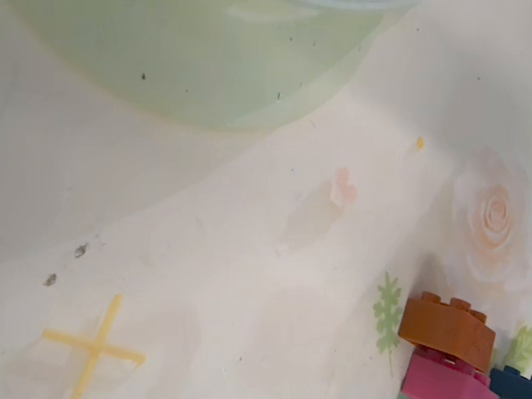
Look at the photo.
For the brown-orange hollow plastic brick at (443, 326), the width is 1.0 in.
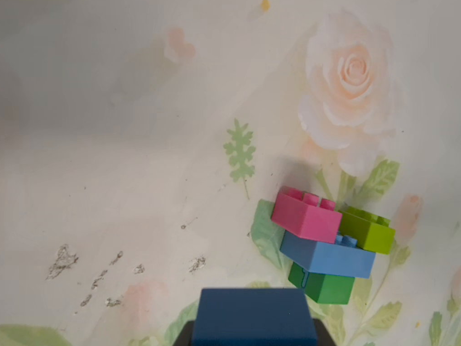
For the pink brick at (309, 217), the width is 1.0 in.
